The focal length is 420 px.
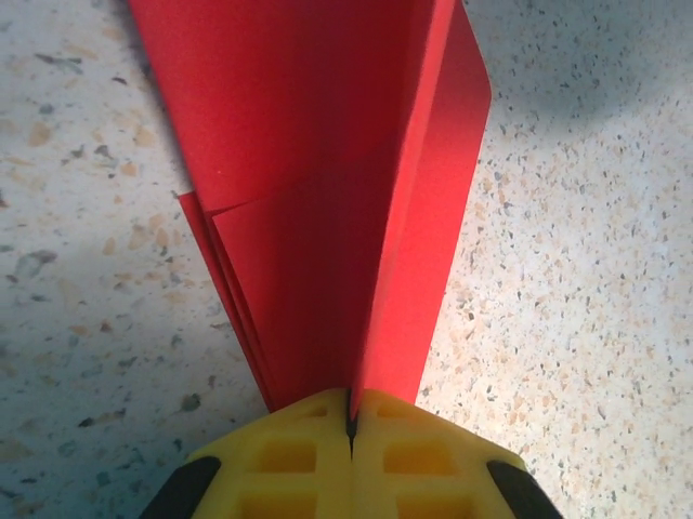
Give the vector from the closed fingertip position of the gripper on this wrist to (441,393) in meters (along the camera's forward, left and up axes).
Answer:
(0.020, -0.024, -0.002)

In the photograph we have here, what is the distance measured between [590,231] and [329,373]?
0.116 metres

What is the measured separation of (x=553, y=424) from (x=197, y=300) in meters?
0.119

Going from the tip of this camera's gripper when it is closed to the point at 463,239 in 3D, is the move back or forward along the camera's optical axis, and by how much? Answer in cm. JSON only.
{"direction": "forward", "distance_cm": 2.8}

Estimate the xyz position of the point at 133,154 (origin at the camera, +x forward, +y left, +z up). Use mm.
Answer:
(79, 40, 20)

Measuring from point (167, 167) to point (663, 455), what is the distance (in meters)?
0.209

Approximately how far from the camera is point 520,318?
0.429 feet

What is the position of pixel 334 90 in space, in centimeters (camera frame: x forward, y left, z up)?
(9.9, 0.3, 4.0)

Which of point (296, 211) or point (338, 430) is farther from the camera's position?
point (296, 211)

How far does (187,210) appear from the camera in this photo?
8.3 centimetres

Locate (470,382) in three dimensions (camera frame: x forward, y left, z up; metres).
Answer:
(0.118, -0.035, -0.035)

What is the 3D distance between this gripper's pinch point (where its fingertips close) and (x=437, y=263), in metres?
0.046

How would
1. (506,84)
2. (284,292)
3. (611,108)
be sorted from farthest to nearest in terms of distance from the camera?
(611,108) > (506,84) > (284,292)

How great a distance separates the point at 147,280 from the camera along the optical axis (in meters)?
0.079

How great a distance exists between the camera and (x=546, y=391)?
0.135 metres

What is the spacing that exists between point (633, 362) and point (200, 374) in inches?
6.42

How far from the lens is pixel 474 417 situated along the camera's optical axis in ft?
0.388

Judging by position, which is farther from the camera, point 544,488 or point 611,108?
point 611,108

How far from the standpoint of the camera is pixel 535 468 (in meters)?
0.129

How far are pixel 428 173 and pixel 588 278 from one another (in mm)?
80

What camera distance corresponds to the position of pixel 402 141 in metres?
0.109

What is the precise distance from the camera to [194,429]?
0.081 m

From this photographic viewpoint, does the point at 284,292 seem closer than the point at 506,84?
Yes

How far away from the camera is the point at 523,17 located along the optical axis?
143mm

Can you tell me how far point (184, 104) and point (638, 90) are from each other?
0.191 meters

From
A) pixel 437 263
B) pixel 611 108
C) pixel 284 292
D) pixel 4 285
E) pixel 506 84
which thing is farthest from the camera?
pixel 611 108

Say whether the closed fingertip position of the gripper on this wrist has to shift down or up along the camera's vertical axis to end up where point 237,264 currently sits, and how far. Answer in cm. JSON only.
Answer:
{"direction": "up", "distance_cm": 3.3}
